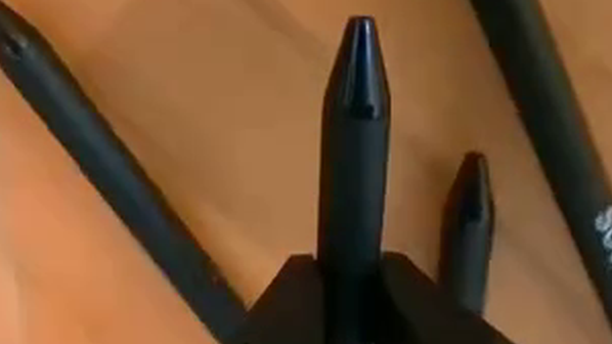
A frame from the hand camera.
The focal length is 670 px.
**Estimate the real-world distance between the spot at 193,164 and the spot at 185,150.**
4 millimeters

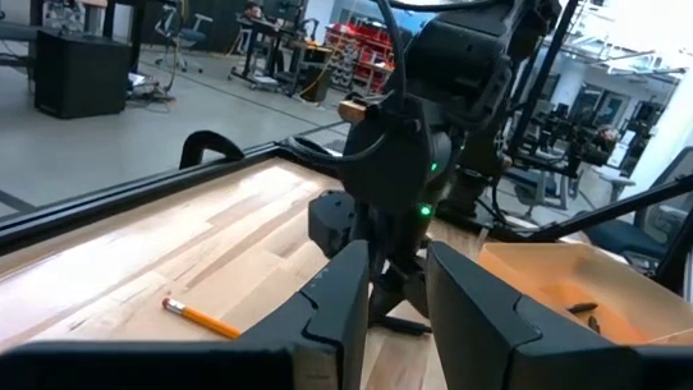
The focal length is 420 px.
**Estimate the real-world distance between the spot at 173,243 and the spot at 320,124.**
3726 millimeters

